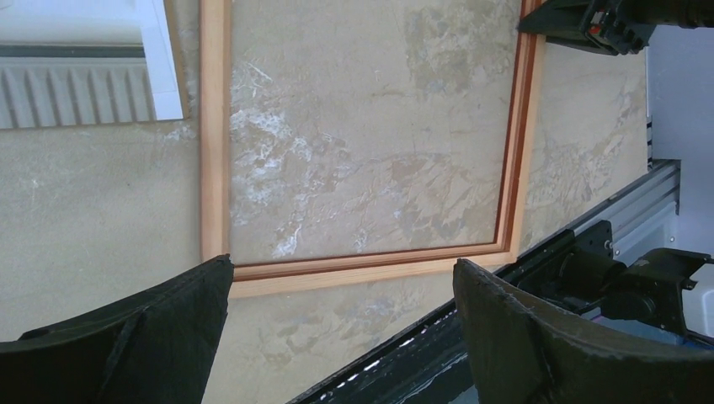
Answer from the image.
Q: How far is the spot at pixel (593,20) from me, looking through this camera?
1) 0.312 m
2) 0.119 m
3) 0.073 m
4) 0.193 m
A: 1) 0.312 m
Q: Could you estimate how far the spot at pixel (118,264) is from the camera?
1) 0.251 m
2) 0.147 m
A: 1) 0.251 m
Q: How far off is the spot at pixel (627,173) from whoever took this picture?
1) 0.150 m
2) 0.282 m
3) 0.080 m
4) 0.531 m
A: 4) 0.531 m
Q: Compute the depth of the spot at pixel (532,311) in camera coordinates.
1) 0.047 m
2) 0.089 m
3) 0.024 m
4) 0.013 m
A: 2) 0.089 m
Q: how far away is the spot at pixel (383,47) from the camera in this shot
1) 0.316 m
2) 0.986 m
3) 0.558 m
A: 1) 0.316 m
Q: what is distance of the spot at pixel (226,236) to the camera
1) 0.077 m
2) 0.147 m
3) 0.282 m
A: 3) 0.282 m
